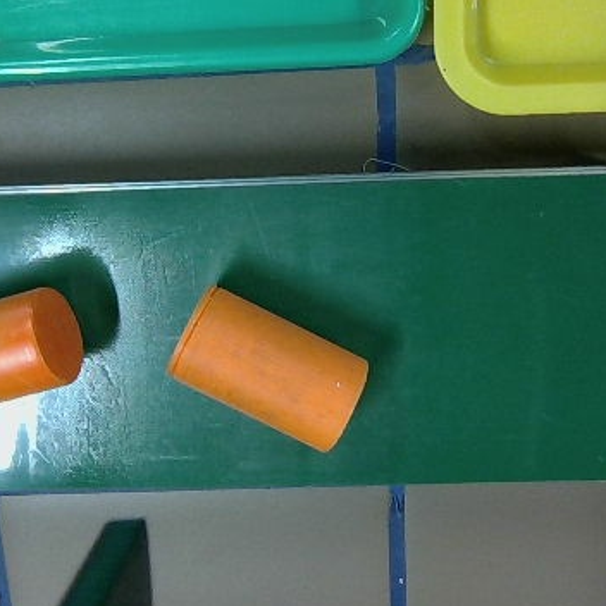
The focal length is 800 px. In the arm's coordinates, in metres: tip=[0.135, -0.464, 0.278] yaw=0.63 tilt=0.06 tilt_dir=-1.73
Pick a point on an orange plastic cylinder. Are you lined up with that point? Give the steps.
Orange plastic cylinder: pixel (6, 348)
Where the gripper would land: (374, 297)
Gap right in the picture ≈ -0.162 m
Gap up in the picture ≈ -0.015 m
Picture right, in the arm's axes = (cos(yaw), sin(yaw)) = (cos(0.63), sin(0.63)) = (0.808, 0.589)
Picture up, in the arm's axes = (-sin(yaw), cos(yaw)) = (-0.589, 0.808)
Move = gap right * picture right + gap up * picture up = -0.162 * (0.808, 0.589) + (-0.015) * (-0.589, 0.808) = (-0.122, -0.108) m
Target = tip + move = (0.135, -0.464) + (-0.122, -0.108) = (0.013, -0.572) m
Length of the move = sqrt((-0.122)^2 + (-0.108)^2) = 0.163 m
Lined up (within 0.02 m)? 0.163 >= 0.02, so no
